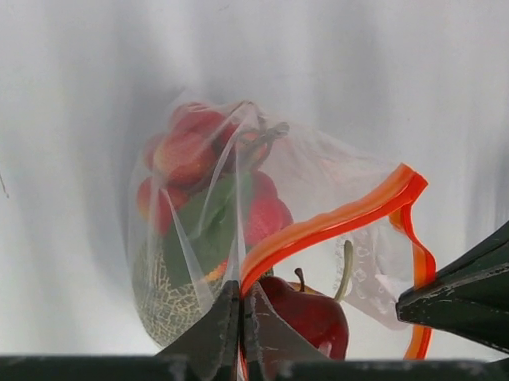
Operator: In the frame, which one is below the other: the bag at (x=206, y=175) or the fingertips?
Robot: the fingertips
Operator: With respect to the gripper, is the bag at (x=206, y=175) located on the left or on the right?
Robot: left
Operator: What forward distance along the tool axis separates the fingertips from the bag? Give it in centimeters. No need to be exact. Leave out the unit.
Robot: 18
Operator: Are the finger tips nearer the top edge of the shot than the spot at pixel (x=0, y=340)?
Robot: yes
